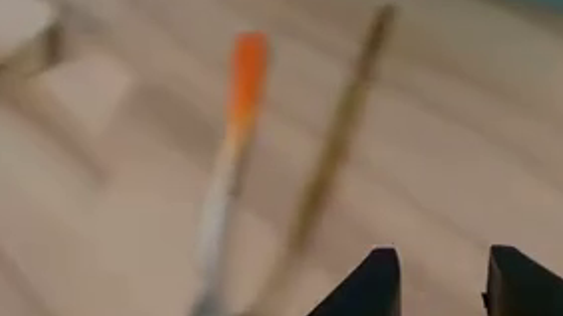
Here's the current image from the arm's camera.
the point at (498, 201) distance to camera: 258 mm
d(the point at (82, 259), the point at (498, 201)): 232 mm
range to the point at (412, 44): 299 mm
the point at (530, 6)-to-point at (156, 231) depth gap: 81 mm
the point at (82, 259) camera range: 376 mm
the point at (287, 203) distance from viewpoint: 313 mm
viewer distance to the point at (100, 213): 378 mm
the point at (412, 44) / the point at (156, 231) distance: 165 mm
